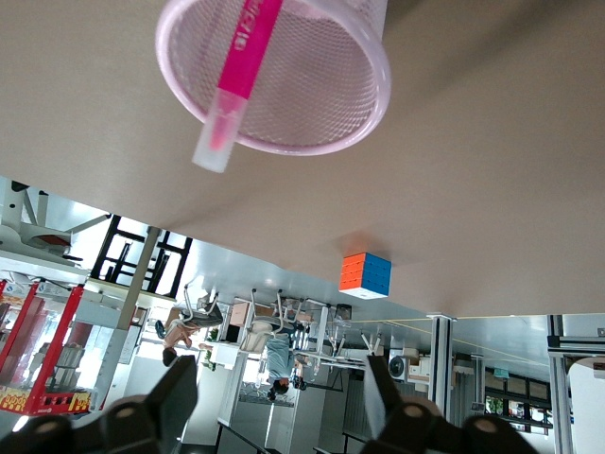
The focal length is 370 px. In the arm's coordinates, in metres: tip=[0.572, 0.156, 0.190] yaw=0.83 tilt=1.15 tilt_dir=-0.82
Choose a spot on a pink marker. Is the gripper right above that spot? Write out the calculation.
Pink marker: pixel (257, 21)
Where the gripper would land: (339, 45)
Gap right in the picture ≈ -0.029 m
Gap up in the picture ≈ 0.071 m
Picture right, in the arm's axes = (cos(yaw), sin(yaw)) = (cos(0.83), sin(0.83)) = (0.675, 0.738)
Picture up, in the arm's axes = (-sin(yaw), cos(yaw)) = (-0.738, 0.675)
Move = gap right × picture right + gap up × picture up = -0.029 × (0.675, 0.738) + 0.071 × (-0.738, 0.675) = (-0.072, 0.027) m
Goal = tip + move = (0.572, 0.156) + (-0.072, 0.027) = (0.500, 0.183) m
Distance to move = √((-0.072)² + 0.027²) = 0.077 m
Lined up (within 0.02 m)? 0.077 ≥ 0.02, so no
